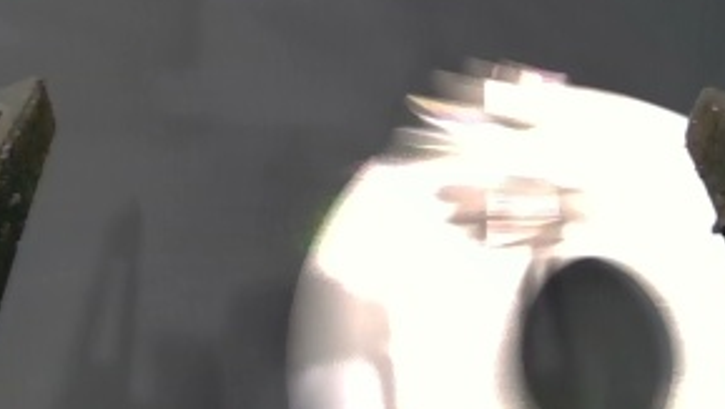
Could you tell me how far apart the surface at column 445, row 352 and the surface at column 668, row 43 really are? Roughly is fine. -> Roughly 0.11 m
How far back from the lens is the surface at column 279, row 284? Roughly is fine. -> Roughly 0.21 m
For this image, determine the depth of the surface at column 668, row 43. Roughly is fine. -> Roughly 0.24 m
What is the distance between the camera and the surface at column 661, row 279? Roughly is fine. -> Roughly 0.22 m
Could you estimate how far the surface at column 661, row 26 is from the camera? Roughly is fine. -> Roughly 0.24 m
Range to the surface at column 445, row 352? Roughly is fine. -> Roughly 0.21 m
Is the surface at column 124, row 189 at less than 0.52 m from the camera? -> Yes
